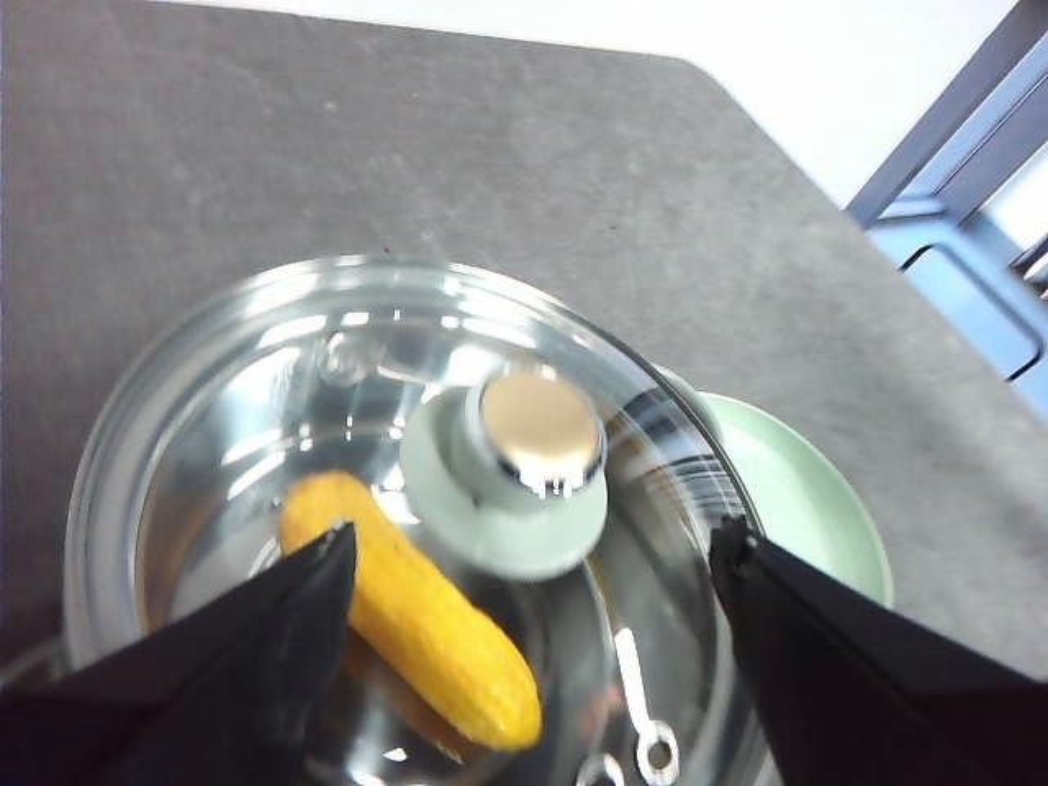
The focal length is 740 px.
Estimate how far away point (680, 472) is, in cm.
32.1
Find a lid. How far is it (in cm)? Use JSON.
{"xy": [587, 514], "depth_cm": 22.9}
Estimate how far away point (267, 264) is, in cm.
47.1
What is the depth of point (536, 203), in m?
0.632
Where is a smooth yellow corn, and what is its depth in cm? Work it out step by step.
Location: (413, 614)
Edge pixels: (293, 487), (534, 741)
Size in the image = √((534 - 293)² + (741 - 487)²) = 350 px
Physical size ≈ 13.6 cm
Depth = focal length × physical size / size in the image = 740 × 13.6 / 350 = 28.8 cm
